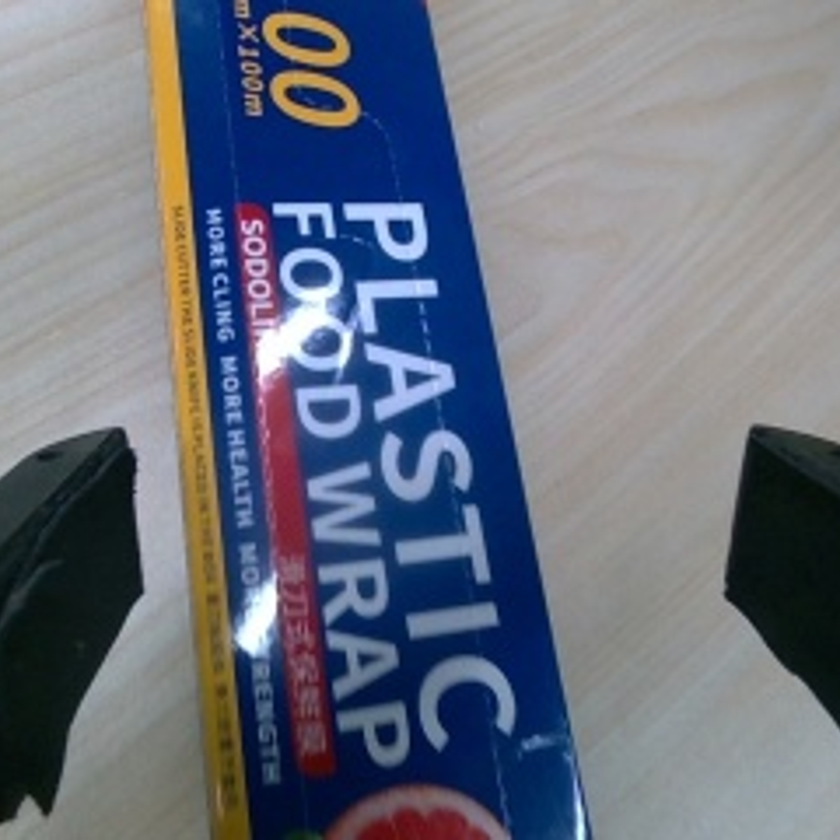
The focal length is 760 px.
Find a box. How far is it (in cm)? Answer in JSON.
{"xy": [372, 435], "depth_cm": 10.9}
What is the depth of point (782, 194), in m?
0.208
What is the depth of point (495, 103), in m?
0.199
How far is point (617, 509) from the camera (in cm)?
17.4
